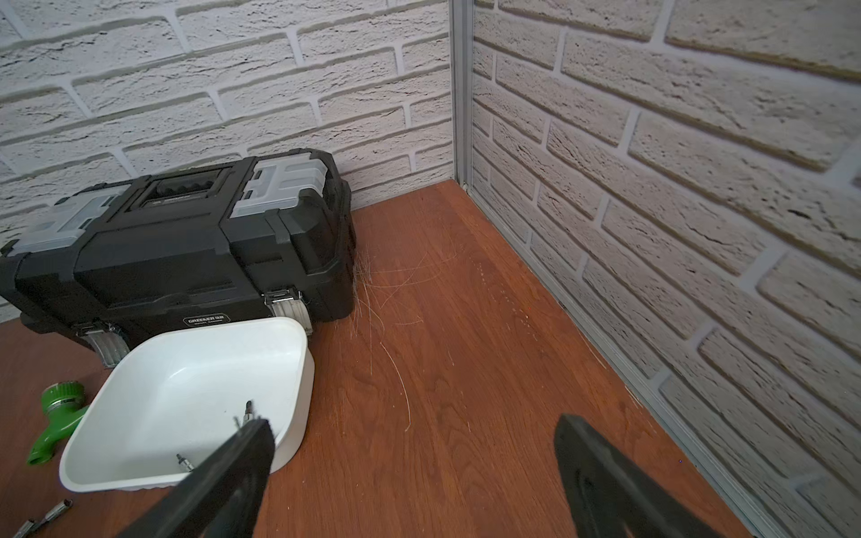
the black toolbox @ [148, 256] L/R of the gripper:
left
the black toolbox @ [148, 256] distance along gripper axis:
0.245 m
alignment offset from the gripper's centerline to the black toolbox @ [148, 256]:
left by 0.307 m; down by 0.057 m
